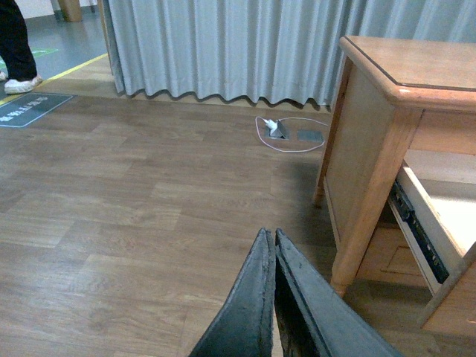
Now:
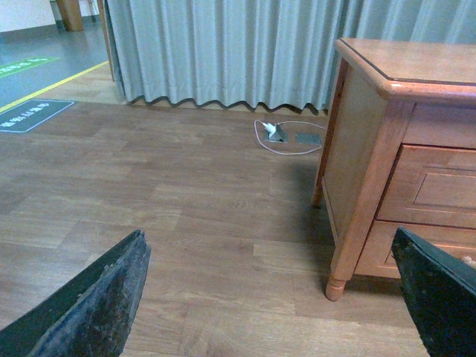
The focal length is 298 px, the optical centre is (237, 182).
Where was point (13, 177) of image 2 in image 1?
[10, 173]
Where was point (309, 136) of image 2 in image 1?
[311, 133]
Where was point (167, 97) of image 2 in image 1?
[168, 90]
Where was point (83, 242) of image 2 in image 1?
[82, 241]
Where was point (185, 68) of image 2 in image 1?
[185, 62]
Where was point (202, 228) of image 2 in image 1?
[202, 228]
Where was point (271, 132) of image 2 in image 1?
[272, 129]
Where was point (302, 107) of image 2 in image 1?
[304, 102]
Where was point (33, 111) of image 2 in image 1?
[31, 105]
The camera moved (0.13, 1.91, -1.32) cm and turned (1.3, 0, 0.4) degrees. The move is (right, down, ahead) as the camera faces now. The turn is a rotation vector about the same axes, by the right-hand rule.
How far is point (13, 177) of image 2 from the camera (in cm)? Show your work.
In image 1: (10, 173)
Lens distortion: small
With the camera's turn undone = (10, 173) rotated by (-1.3, 0, -0.4) degrees = (10, 181)
Shift in y = 181 - 177 = 4 px, too small to triangulate
Depth ~ 112.2 cm
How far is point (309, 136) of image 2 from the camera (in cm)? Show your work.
In image 1: (311, 133)
Lens distortion: small
With the camera's turn undone = (311, 133) rotated by (-1.3, 0, -0.4) degrees = (310, 139)
Shift in y = 139 - 136 = 3 px, too small to triangulate
Depth ~ 151.8 cm
